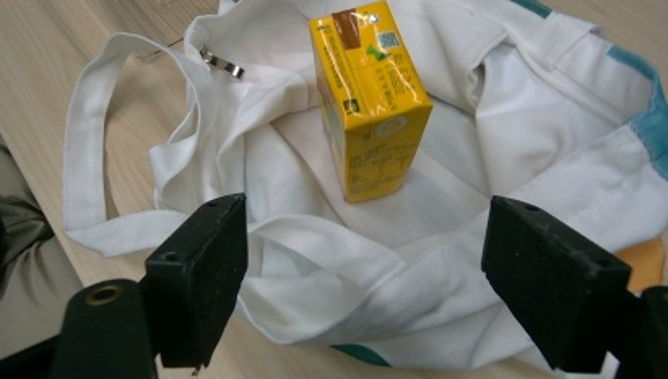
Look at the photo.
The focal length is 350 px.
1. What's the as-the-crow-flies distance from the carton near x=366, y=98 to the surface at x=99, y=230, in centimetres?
approx 16.7 centimetres
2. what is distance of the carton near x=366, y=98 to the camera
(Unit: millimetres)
The camera is 154 millimetres from the carton near x=366, y=98.
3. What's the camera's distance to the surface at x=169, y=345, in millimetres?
It's about 69 millimetres away.
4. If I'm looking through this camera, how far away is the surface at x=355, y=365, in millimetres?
Depth: 208 millimetres.
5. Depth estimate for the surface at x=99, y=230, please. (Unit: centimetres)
The surface at x=99, y=230 sits about 19.9 centimetres away.
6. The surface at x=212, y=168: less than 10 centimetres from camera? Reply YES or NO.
NO.
